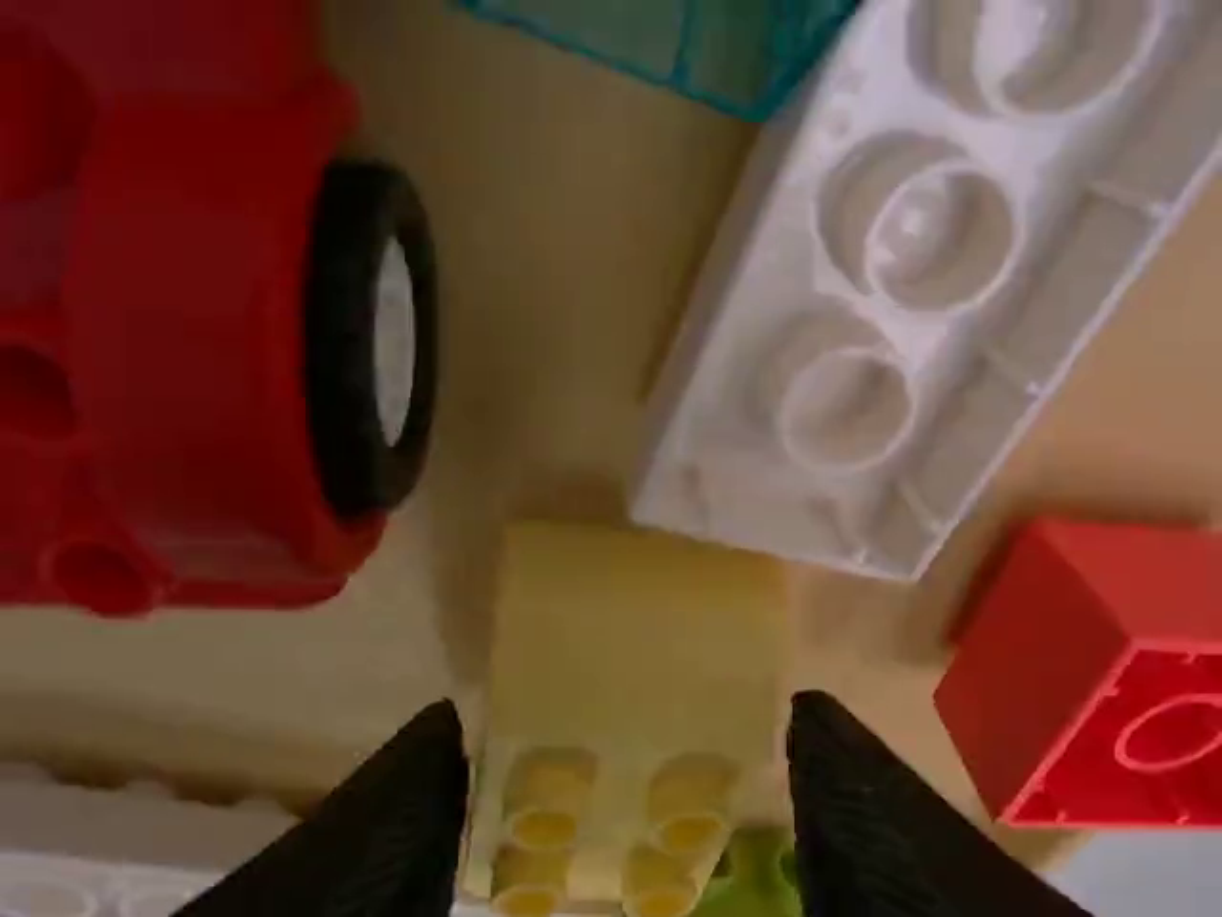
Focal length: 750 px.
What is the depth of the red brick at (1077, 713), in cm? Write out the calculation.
Physical size ~ 3.6 cm
Endpoints: (1077, 522), (1077, 828)
Size in pixels = 828 - 522 = 306 px
Depth = focal length * physical size / size in pixels = 750 * 3.6 / 306 = 8.8 cm
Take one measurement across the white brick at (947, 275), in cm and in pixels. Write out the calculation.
Physical size ~ 3.3 cm
Endpoints: (760, 138), (1072, 366)
Size in pixels = sqrt((1072 - 760)**2 + (366 - 138)**2) = 386 px
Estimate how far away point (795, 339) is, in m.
0.07
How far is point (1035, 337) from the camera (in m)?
0.07
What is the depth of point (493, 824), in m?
0.08
